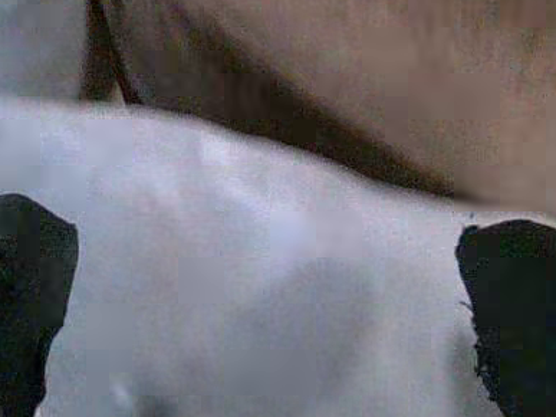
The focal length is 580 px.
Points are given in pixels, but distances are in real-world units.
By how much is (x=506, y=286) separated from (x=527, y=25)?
9.9 centimetres

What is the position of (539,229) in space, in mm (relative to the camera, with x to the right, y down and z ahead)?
(40, 3, 94)

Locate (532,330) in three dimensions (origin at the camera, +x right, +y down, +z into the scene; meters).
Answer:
(0.036, 0.017, 0.087)

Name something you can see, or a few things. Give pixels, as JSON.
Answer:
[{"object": "grey fabric", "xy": [267, 360]}]

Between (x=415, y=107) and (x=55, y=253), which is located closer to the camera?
(x=55, y=253)

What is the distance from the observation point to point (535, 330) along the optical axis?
3.40 inches

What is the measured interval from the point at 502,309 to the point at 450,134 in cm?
8.9

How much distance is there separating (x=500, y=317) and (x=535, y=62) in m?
0.094

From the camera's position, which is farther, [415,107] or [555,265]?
[415,107]

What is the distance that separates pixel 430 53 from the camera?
0.167 m

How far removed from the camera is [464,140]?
17.5cm

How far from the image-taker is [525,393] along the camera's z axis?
0.089 m

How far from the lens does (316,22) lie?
7.12 inches

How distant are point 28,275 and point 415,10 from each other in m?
0.134

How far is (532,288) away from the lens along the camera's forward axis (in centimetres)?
8.8

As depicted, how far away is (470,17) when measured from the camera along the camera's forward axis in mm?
166

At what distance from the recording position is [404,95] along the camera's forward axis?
0.569 feet
